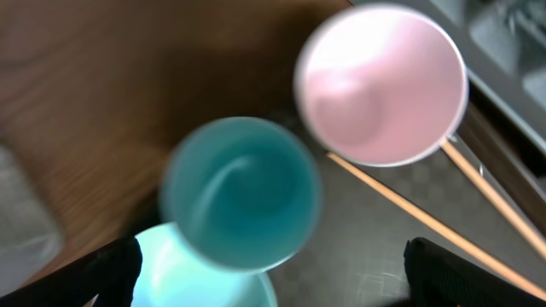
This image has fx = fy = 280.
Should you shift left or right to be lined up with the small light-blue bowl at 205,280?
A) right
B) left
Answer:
B) left
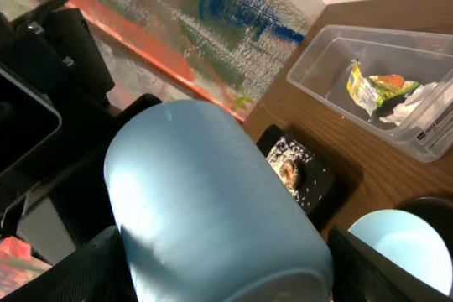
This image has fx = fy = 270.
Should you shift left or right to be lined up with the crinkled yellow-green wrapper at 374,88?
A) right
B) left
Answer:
A) right
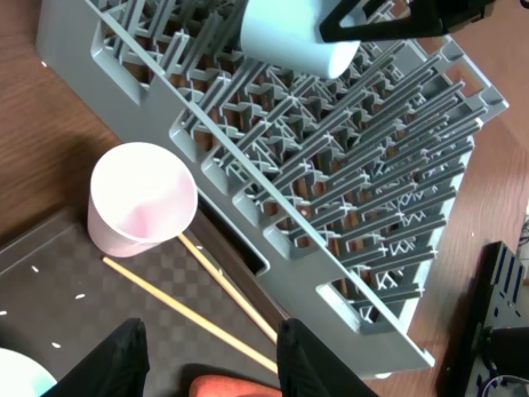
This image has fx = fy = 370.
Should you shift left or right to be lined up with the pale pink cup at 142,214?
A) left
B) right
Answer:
A) left
